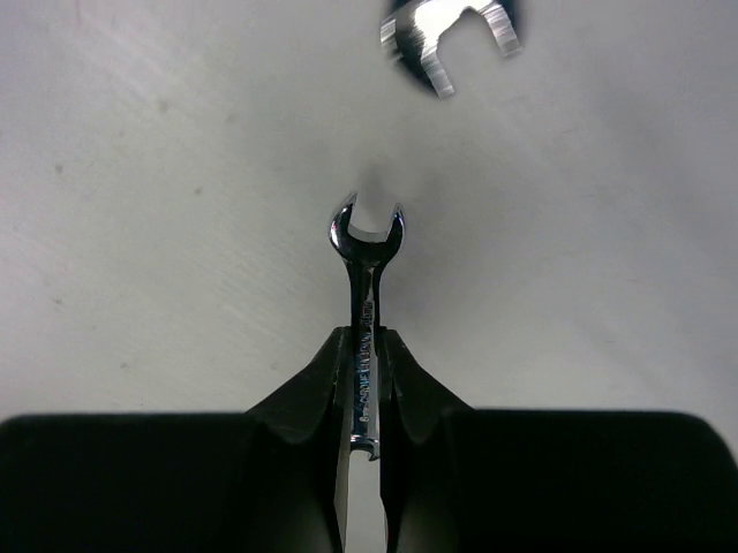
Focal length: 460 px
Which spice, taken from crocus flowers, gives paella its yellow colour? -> Saffron
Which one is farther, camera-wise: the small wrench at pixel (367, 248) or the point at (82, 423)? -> small wrench at pixel (367, 248)
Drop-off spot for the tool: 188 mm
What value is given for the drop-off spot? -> 188 mm
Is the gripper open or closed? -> It is nearly closed, with the wrench between its fingers.
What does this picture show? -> A shiny metal wrench sits between two dark gripper fingers above a pale, lightly speckled surface, with the end of another wrench-like metal tool at the top edge.
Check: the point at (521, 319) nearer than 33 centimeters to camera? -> Yes
